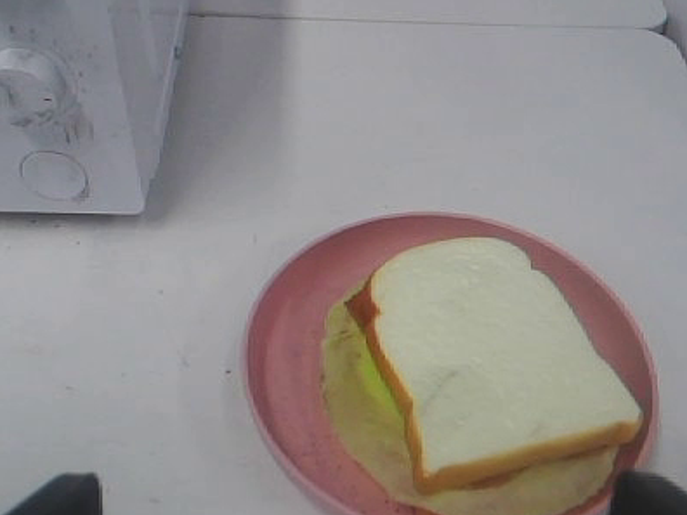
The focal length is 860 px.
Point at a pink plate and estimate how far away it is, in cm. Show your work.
Position in the image: (290, 312)
Opposite edges: (247, 384), (654, 384)
Size in pixels = 654 − 247 = 407 px
Physical size ≈ 20.5 cm
Depth = focal length × physical size / size in pixels = 860 × 20.5 / 407 = 43.3 cm
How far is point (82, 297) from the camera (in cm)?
49.3
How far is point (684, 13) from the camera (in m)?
0.70
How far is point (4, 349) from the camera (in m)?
0.47
